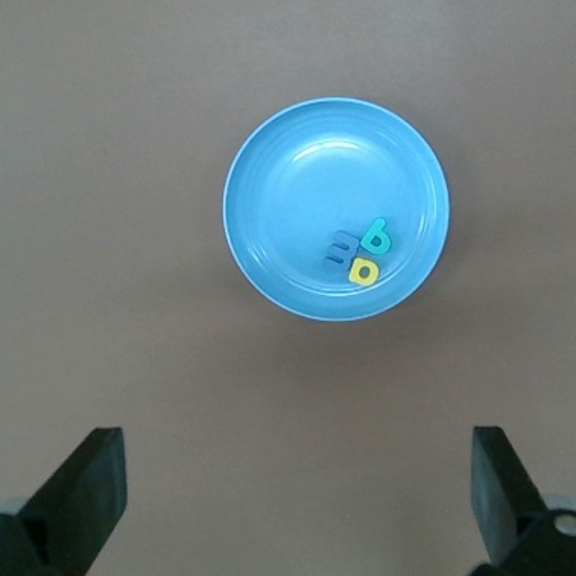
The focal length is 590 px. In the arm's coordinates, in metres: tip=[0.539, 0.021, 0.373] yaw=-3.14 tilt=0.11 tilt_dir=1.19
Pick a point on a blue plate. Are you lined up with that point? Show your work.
Blue plate: pixel (335, 189)
Spot straight below the gripper: (343, 207)
Offset right in the picture ≈ -0.007 m
Offset up in the picture ≈ 0.017 m
Picture right, in the arm's axes = (cos(yaw), sin(yaw)) = (cos(-3.14), sin(-3.14)) = (-1.000, -0.002)
Picture up, in the arm's axes = (-sin(yaw), cos(yaw)) = (0.002, -1.000)
Move = offset right · picture right + offset up · picture up = -0.007 · (-1.000, -0.002) + 0.017 · (0.002, -1.000) = (0.007, -0.017) m
New position = tip + move = (0.539, 0.021) + (0.007, -0.017) = (0.546, 0.004) m
Distance to move = √(0.007² + (-0.017)²) = 0.018 m
Lined up (within 0.02 m)? 0.018 < 0.02, so yes
